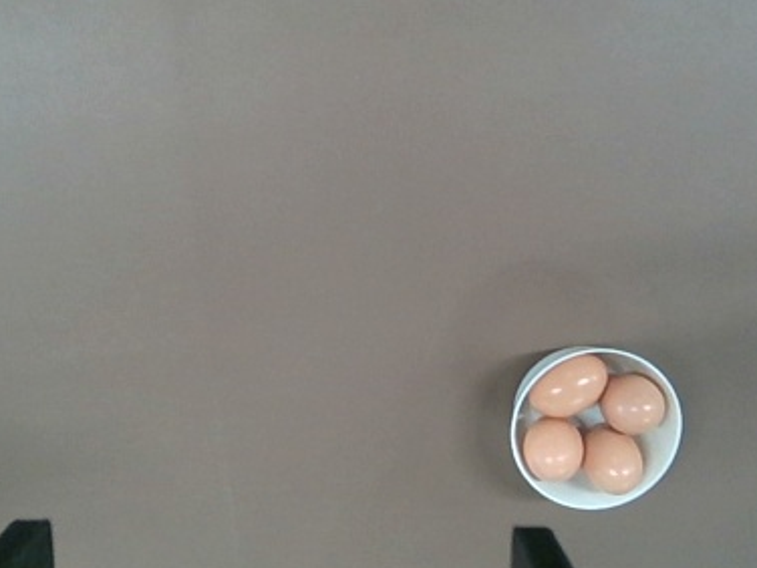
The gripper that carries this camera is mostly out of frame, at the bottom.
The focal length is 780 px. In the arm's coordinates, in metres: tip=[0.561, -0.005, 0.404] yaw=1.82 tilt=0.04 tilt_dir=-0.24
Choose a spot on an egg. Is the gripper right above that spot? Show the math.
Egg: at (633, 405)
Spot straight below the gripper: (332, 254)
Offset right in the picture: about 0.207 m
Offset up in the picture: about -0.102 m
Picture right, in the arm's axes = (cos(yaw), sin(yaw)) = (cos(1.82), sin(1.82)) = (-0.247, 0.969)
Picture up, in the arm's axes = (-sin(yaw), cos(yaw)) = (-0.969, -0.247)
Move = offset right * picture right + offset up * picture up = 0.207 * (-0.247, 0.969) + (-0.102) * (-0.969, -0.247) = (0.048, 0.226) m
Target = tip + move = (0.561, -0.005) + (0.048, 0.226) = (0.609, 0.221) m
Distance to move = sqrt(0.048^2 + 0.226^2) = 0.231 m
Lined up (within 0.02 m)? 0.231 >= 0.02, so no
